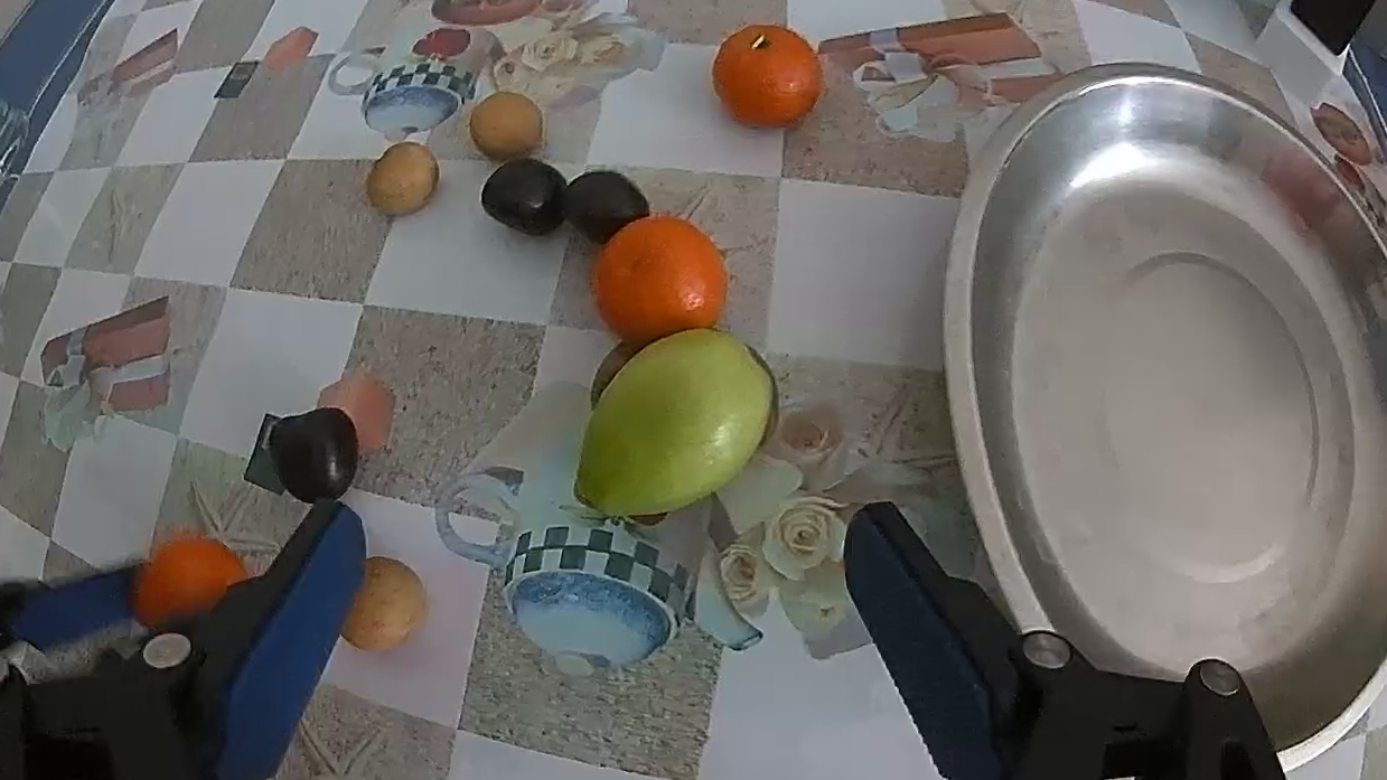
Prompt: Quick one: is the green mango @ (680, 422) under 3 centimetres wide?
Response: Nope.

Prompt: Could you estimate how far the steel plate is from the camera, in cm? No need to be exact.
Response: Approximately 15 centimetres.

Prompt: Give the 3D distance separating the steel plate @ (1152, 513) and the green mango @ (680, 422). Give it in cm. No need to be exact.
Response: Approximately 15 centimetres.

